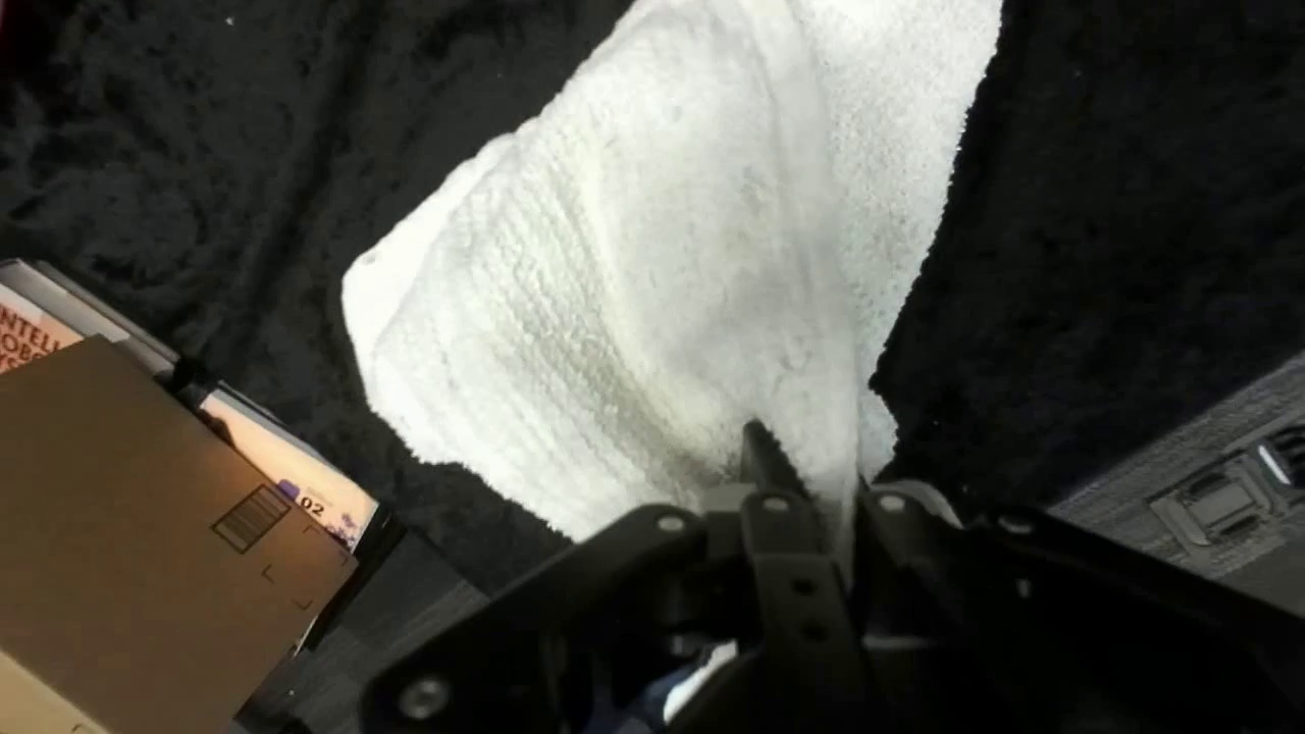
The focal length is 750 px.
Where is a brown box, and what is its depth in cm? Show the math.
Position in the image: (164, 510)
Opposite edges: (20, 666), (211, 431)
Size in pixels = sqrt((211 - 20)^2 + (666 - 431)^2) = 303 px
True size: about 26.3 cm
Depth = focal length * true size / size in pixels = 750 * 26.3 / 303 = 65.1 cm
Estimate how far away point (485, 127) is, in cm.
24.2
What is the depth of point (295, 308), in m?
0.28
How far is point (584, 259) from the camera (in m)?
0.18
